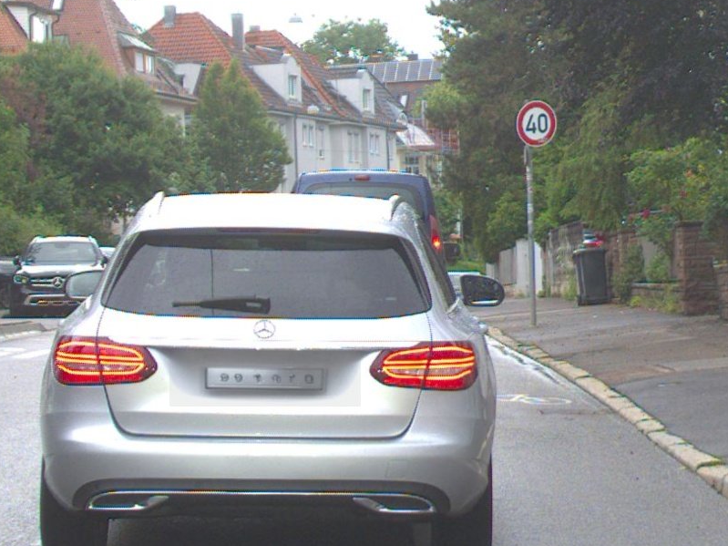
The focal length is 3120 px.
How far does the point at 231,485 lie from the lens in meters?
11.2

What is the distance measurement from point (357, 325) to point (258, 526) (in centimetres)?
84

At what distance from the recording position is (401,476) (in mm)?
11276

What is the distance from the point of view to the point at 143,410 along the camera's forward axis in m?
11.3

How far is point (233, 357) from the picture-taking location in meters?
11.3

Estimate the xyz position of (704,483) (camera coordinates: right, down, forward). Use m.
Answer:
(1.73, 1.06, 15.84)

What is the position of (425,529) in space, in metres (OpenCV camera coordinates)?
(0.23, 0.92, 11.36)

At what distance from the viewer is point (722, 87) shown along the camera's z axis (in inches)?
1322

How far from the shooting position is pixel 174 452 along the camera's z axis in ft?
36.8

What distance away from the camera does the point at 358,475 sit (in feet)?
36.9

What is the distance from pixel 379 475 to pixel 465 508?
1.10ft

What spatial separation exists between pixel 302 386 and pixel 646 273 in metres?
36.7

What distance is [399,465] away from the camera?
1126cm

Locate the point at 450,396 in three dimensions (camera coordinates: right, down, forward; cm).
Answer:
(31, 45, 1134)

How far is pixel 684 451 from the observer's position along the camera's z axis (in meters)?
17.7
